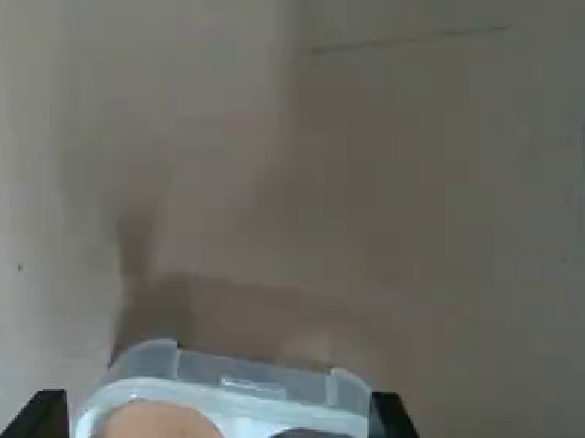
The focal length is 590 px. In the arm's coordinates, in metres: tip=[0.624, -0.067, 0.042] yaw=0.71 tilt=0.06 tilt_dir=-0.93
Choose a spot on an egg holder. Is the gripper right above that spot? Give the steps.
Egg holder: pixel (233, 374)
Going straight down, the gripper lands at: (225, 378)
Gap right in the picture: about 0.002 m
Gap up in the picture: about -0.004 m
Picture right, in the arm's axes = (cos(yaw), sin(yaw)) = (cos(0.71), sin(0.71)) = (0.758, 0.652)
Picture up, in the arm's axes = (-sin(yaw), cos(yaw)) = (-0.652, 0.758)
Move = gap right * picture right + gap up * picture up = 0.002 * (0.758, 0.652) + (-0.004) * (-0.652, 0.758) = (0.004, -0.002) m
Goal = tip + move = (0.624, -0.067) + (0.004, -0.002) = (0.628, -0.069) m
Distance to move = sqrt(0.004^2 + (-0.002)^2) = 0.004 m
Lined up (within 0.02 m)? 0.004 < 0.02, so yes
